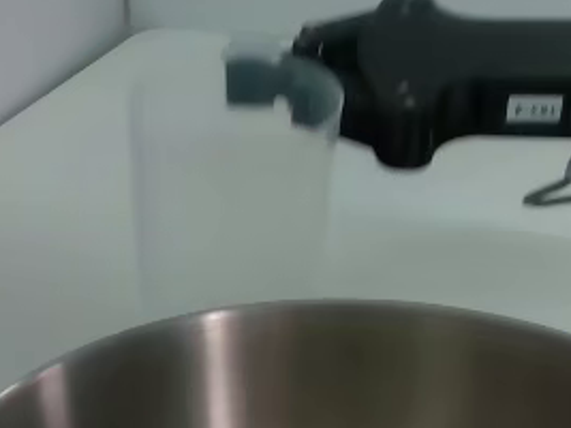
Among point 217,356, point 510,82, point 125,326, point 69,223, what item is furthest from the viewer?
point 69,223

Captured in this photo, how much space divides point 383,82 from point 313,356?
123 millimetres

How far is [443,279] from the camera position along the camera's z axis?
0.581 metres

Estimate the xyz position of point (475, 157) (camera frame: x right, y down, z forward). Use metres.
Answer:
(0.100, -0.030, 0.704)

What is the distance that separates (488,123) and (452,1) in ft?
1.212

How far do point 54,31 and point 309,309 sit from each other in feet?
1.449

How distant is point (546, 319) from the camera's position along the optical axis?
1.804 ft

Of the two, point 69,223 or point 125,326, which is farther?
point 69,223

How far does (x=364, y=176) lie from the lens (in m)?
0.681

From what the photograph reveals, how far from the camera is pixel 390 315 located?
40.3 cm

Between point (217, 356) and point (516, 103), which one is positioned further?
point (516, 103)

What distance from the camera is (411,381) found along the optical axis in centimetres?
39.9

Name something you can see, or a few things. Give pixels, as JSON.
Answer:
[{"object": "clear grain cup", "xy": [232, 200]}]

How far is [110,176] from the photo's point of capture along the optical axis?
680 millimetres

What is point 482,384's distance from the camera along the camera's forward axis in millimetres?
394

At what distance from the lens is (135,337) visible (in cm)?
37.5

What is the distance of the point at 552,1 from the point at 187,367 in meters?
0.503

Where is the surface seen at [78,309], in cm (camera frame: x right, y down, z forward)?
(-8.9, 4.1, 55.4)
